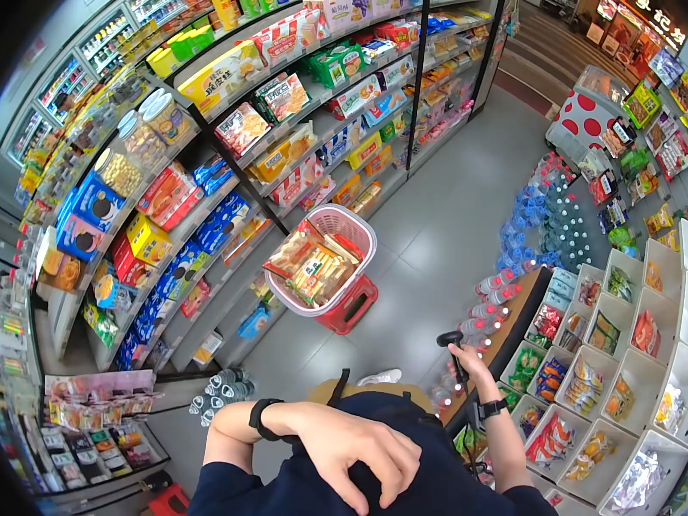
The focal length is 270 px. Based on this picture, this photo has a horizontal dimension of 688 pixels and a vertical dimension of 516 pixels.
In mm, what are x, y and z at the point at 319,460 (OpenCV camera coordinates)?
(-31, 209, 215)

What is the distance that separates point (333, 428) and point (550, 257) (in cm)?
173.6

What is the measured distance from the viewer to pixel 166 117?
44.1 centimetres

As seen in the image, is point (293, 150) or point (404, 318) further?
point (404, 318)

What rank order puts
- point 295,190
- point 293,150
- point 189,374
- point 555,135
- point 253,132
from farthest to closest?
point 555,135 → point 189,374 → point 295,190 → point 293,150 → point 253,132

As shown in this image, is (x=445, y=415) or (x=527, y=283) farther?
(x=527, y=283)

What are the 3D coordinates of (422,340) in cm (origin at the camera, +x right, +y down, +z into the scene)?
(50.1, 53.7, 160.2)

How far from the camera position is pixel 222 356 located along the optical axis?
1342 millimetres

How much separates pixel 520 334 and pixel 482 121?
74.43 inches

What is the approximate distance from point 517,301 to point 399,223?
37.61 inches

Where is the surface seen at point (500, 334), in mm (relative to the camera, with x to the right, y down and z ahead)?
(804, 391, 1153)

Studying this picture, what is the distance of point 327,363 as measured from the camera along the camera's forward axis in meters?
1.544

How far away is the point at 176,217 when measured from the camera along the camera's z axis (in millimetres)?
650

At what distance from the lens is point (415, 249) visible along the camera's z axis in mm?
1776

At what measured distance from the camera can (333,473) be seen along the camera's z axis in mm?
203

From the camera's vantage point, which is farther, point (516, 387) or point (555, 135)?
point (555, 135)

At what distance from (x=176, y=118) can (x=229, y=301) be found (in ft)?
2.683

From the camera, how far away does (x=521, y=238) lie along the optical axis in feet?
4.424

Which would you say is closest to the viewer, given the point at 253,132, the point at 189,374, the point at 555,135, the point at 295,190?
the point at 253,132

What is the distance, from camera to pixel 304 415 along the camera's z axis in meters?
0.254

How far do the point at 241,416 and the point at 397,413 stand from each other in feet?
1.088

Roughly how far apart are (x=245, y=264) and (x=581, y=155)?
2.759 metres

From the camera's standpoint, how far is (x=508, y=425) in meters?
0.397
